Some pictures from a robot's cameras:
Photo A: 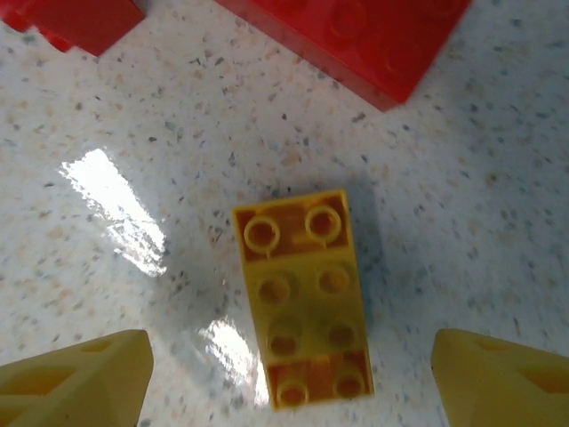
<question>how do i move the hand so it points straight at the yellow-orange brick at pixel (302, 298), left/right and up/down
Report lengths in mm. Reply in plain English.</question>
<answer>The offset is 3 mm right and 9 mm up.</answer>
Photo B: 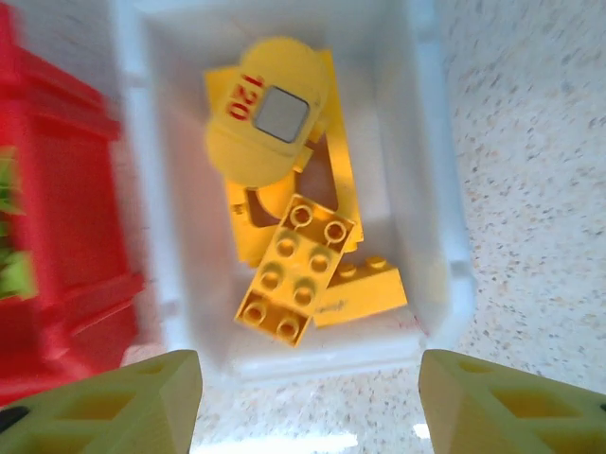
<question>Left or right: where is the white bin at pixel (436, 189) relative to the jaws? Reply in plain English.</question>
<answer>Hmm, right.</answer>
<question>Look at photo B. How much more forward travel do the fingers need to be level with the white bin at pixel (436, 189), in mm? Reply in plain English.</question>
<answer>I'd say 65 mm.</answer>
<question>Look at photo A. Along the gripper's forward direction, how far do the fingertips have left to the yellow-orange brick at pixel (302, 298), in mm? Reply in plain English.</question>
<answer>The yellow-orange brick at pixel (302, 298): 9 mm.</answer>
